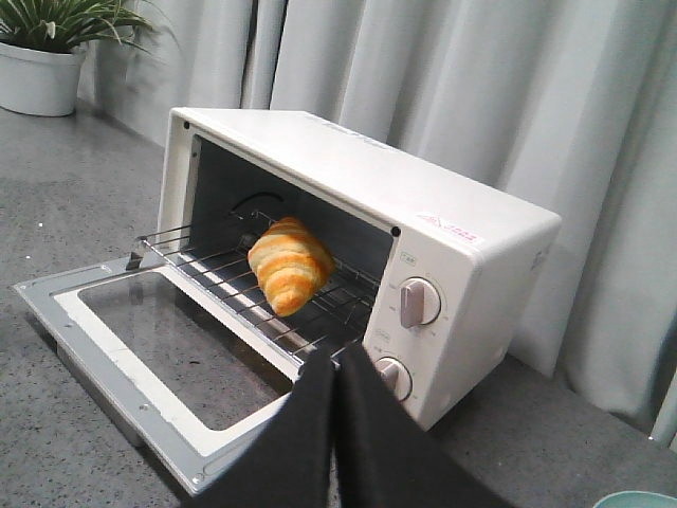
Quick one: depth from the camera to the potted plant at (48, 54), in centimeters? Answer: That's 100.2cm.
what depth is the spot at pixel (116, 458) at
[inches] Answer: Approximately 15.1in.
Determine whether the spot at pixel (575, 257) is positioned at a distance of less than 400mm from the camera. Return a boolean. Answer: False
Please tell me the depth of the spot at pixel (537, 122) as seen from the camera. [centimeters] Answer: It's roughly 59.9cm from the lens.
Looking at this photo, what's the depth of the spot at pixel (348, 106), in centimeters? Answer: 73.7cm.
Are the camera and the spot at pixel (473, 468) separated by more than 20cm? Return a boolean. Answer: True
